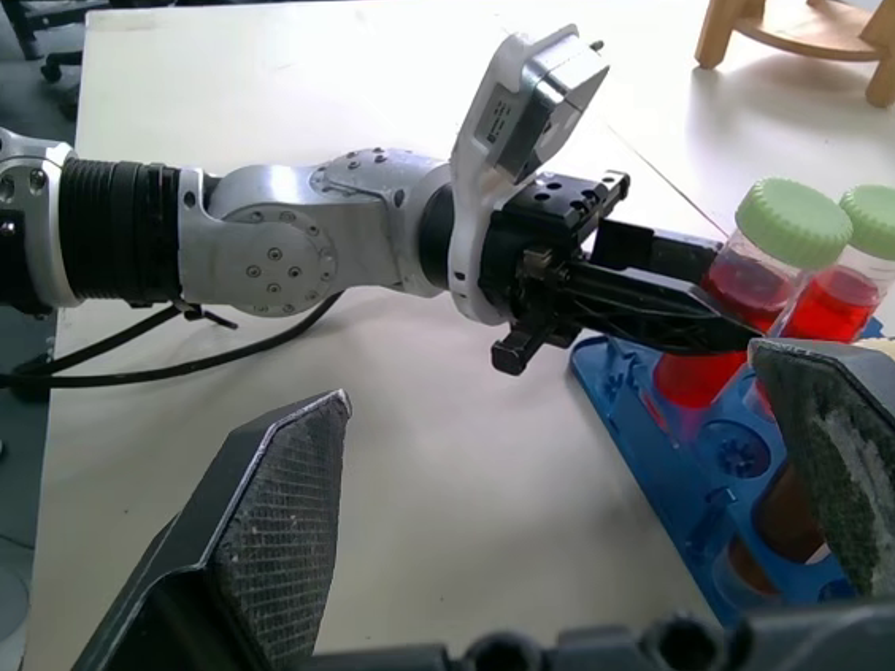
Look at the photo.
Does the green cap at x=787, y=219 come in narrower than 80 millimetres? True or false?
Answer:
true
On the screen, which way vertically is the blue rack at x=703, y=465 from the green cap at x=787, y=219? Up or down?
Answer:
down
